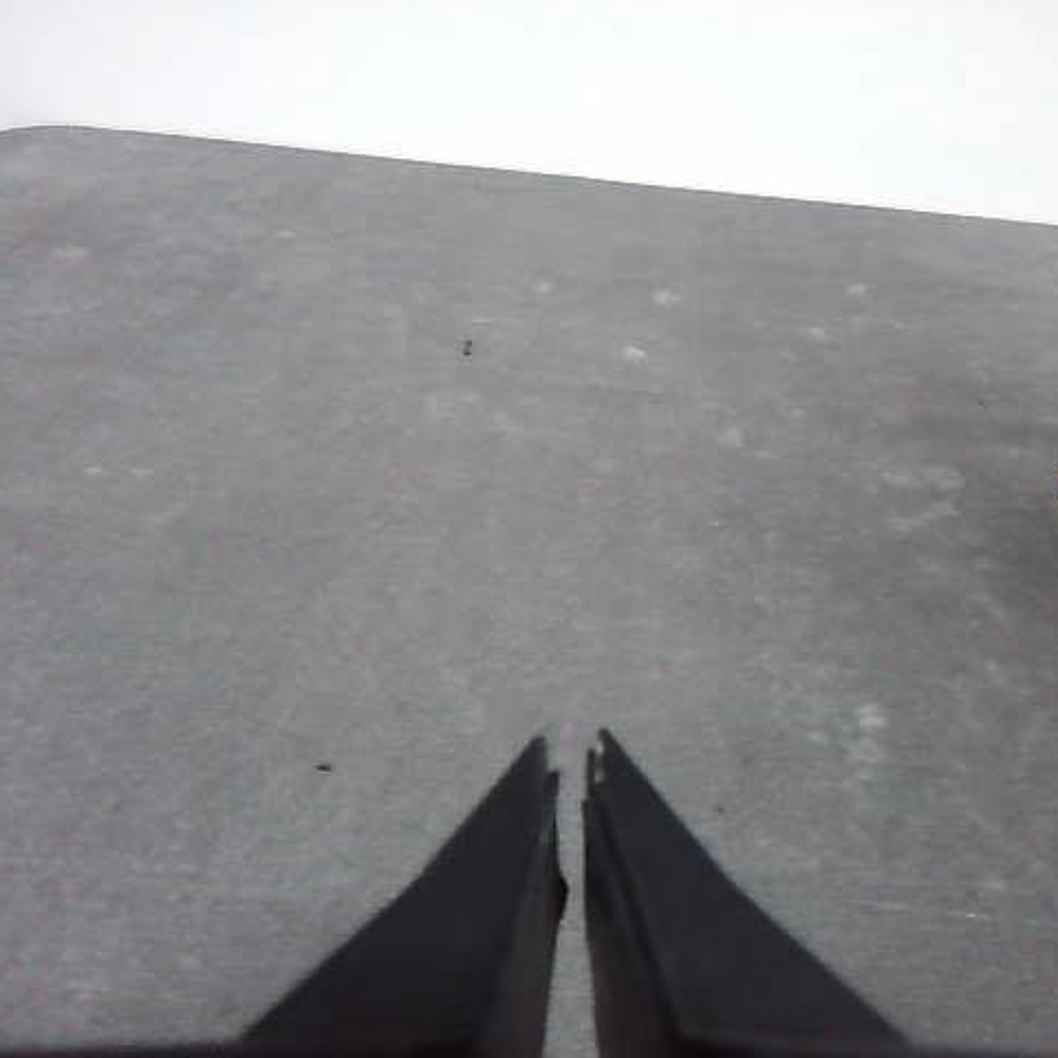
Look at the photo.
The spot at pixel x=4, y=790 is 0.0 centimetres above the table.
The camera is 20.3 centimetres above the table.
